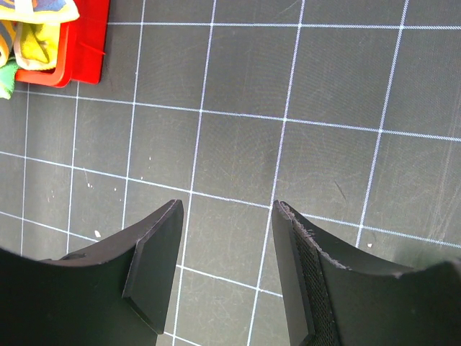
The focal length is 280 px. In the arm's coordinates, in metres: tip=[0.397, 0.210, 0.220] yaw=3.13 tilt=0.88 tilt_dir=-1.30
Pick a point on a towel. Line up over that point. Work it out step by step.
Towel: pixel (27, 11)
Spot straight below the gripper: (283, 182)
Error right in the image ≈ -0.264 m
Error up in the image ≈ 0.188 m
Image right, in the arm's axes = (cos(yaw), sin(yaw)) = (cos(3.13), sin(3.13)) = (-1.000, 0.012)
Image up, in the arm's axes = (-sin(yaw), cos(yaw)) = (-0.012, -1.000)
Move = error right × image right + error up × image up = -0.264 × (-1.000, 0.012) + 0.188 × (-0.012, -1.000) = (0.262, -0.191) m
Goal = tip + move = (0.397, 0.210) + (0.262, -0.191) = (0.659, 0.019) m
Distance to move = √(0.262² + (-0.191)²) = 0.324 m
Lined up already (within 0.02 m)? 0.324 ≥ 0.02, so no
